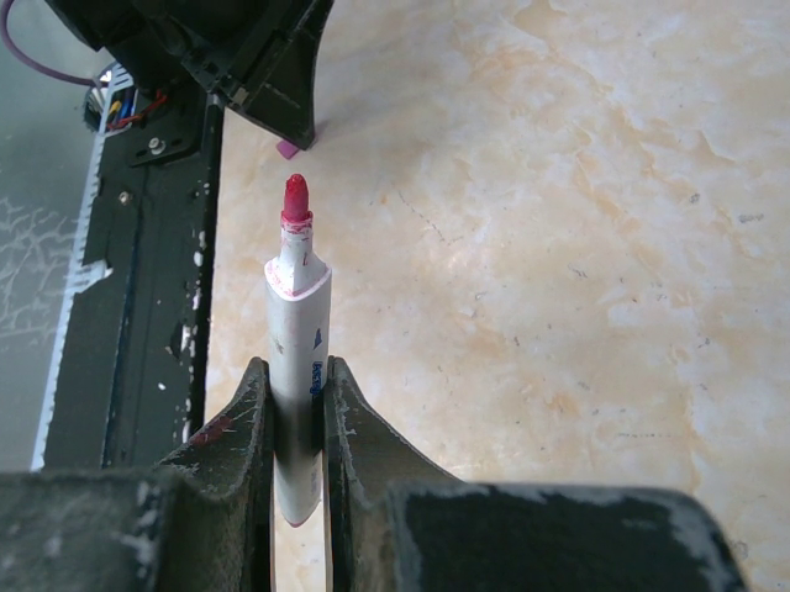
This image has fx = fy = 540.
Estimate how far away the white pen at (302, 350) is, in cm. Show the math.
Real span ≈ 1.1 cm
Edge pixels: (270, 350), (327, 350)
Span in pixels = 327 - 270 = 57 px
Depth = focal length × real span / span in pixels = 540 × 1.1 / 57 = 10.4 cm
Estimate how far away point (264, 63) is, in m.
0.307
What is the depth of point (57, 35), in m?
0.585
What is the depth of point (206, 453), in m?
0.083
